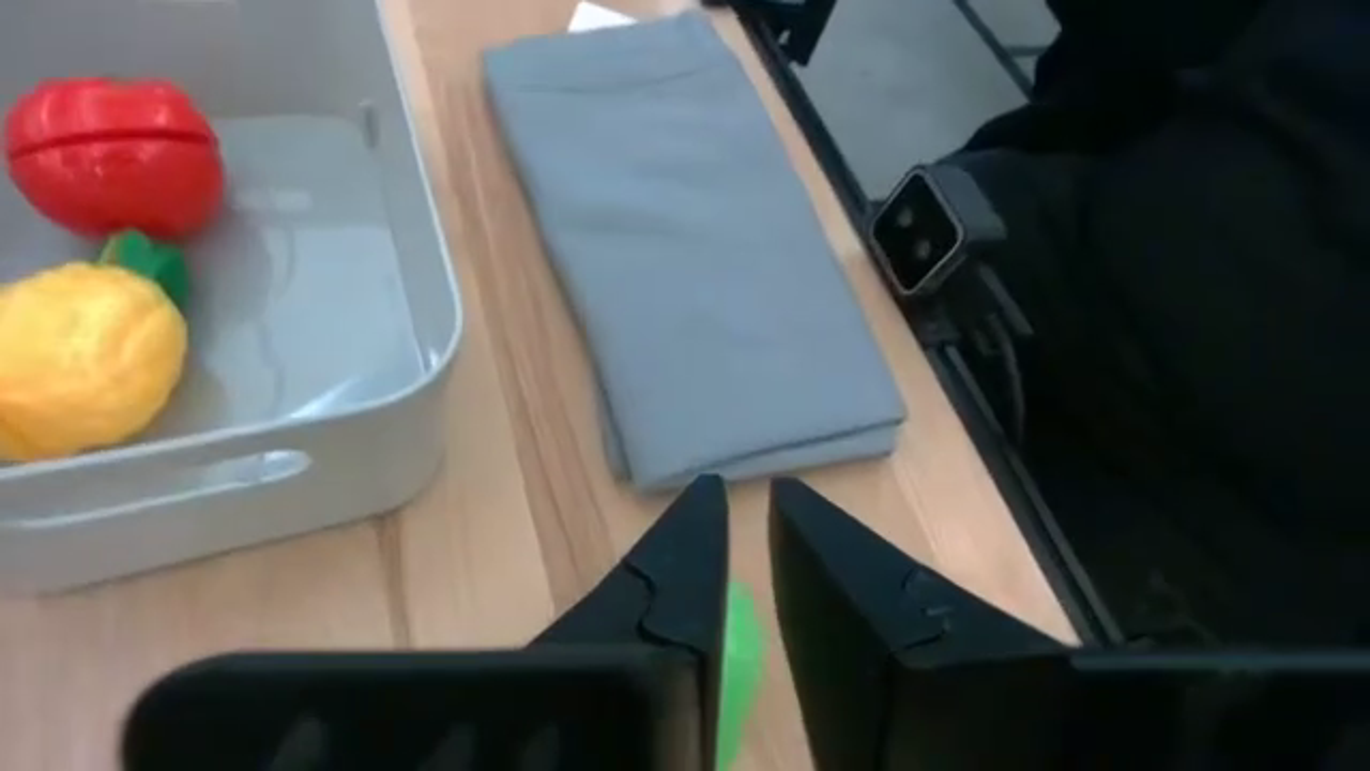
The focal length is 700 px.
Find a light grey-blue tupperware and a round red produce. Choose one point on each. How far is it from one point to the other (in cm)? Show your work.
Light grey-blue tupperware: at (257, 482), depth ~ 16.4 cm
Round red produce: at (110, 157), depth ~ 20.7 cm
Offset across the image ~ 11.7 cm
Depth offset = 20.7 - 16.4 = 4.3 cm
Distance = sqrt(offset across the image**2 + depth offset**2) = sqrt(11.7**2 + 4.3**2) = 12.5 cm
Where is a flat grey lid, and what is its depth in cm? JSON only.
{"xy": [686, 255], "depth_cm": 28.9}
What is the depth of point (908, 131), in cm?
178.9
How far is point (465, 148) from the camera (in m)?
0.301
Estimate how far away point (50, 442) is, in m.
0.182
